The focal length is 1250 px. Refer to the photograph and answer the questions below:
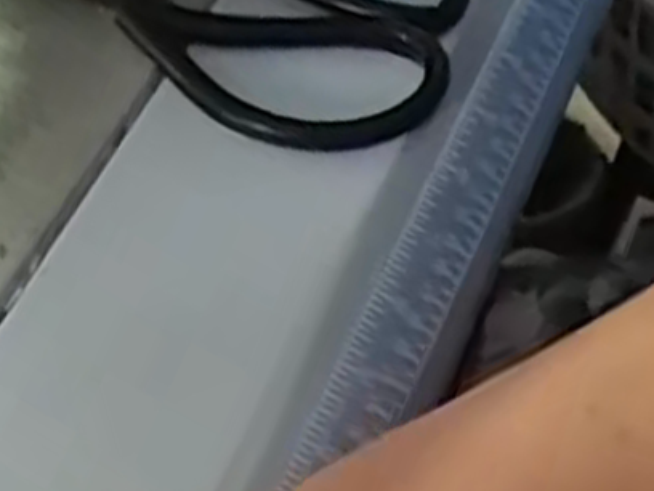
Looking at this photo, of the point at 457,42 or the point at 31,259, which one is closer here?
the point at 31,259

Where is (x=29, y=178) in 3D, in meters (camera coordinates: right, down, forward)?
(-0.090, -0.020, 0.377)

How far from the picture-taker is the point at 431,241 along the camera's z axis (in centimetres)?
37.6

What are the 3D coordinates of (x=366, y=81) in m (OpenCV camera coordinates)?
(0.012, -0.052, 0.393)

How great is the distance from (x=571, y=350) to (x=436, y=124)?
0.101 meters

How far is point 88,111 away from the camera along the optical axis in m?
0.390

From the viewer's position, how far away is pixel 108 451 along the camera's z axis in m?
0.472

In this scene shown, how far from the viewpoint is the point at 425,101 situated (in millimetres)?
389

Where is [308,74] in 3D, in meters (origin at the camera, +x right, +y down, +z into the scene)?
(-0.006, -0.054, 0.396)

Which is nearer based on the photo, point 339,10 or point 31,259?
point 31,259

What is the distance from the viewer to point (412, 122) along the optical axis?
38.9 cm

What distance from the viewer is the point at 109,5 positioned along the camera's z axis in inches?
16.08

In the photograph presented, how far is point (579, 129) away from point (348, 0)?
577 mm

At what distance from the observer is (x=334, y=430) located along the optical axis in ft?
1.111

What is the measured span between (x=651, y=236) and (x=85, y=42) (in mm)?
518

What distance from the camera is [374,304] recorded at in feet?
1.174

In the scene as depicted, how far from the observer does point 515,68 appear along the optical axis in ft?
1.360

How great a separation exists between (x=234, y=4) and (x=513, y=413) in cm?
17.9

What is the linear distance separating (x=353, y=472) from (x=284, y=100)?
14.2 cm

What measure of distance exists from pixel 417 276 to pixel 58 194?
110mm
